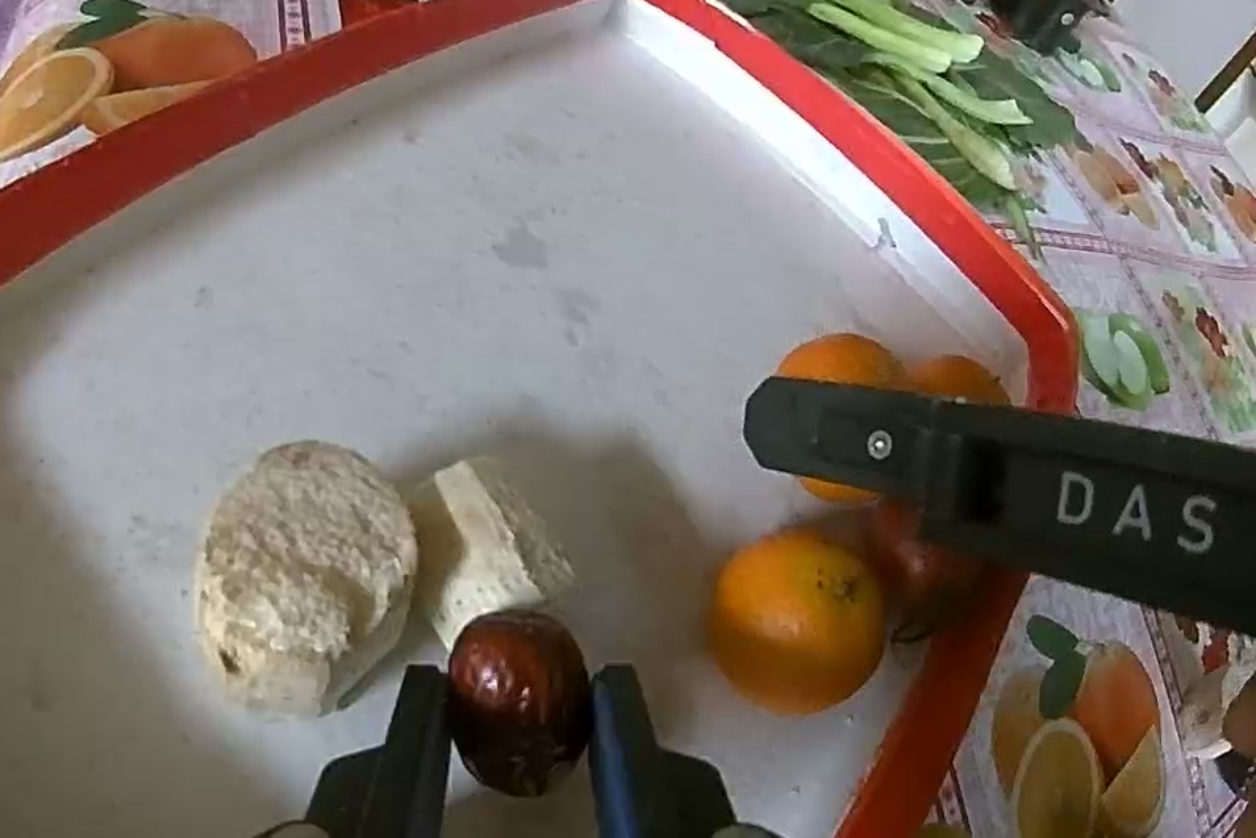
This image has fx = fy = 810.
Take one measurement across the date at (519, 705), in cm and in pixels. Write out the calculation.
Real span ≈ 2.9 cm
Edges: (515, 609), (523, 797)
Span in the image = √((523 - 515)² + (797 - 609)²) = 188 px
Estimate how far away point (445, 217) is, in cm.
19.0
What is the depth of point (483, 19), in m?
0.21
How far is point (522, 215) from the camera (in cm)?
19.8
